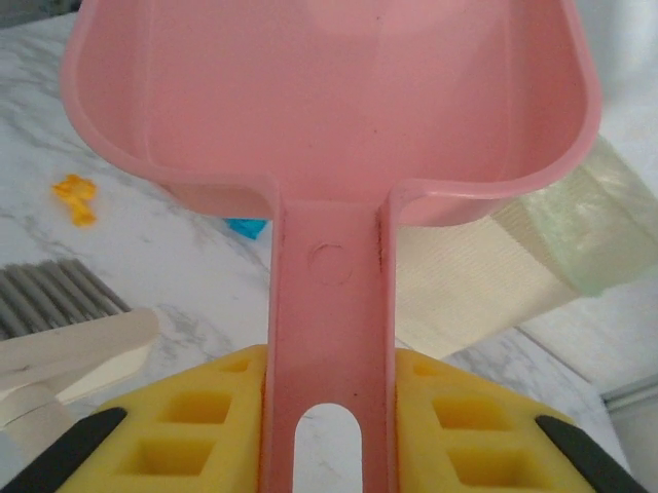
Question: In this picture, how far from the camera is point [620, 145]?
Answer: approx. 0.526 metres

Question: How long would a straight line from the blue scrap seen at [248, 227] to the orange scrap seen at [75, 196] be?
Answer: approx. 0.166 metres

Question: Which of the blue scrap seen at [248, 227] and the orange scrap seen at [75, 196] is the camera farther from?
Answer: the blue scrap

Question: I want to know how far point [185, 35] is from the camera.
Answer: approx. 0.131 metres

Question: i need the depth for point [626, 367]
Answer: approx. 0.792 metres

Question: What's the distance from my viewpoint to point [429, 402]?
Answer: approx. 0.069 metres

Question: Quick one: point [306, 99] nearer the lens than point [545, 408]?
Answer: no

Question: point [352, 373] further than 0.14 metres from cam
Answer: no

